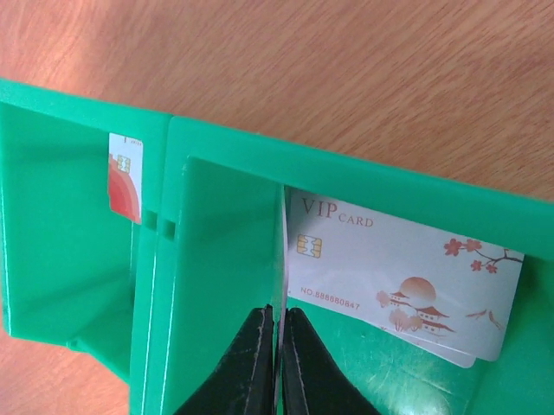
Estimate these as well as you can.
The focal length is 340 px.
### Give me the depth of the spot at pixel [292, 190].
14.6cm

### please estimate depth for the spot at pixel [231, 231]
12.4cm

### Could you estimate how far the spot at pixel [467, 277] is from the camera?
11.8cm

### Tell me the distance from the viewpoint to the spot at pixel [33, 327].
19.7cm

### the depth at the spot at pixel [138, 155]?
18.8cm

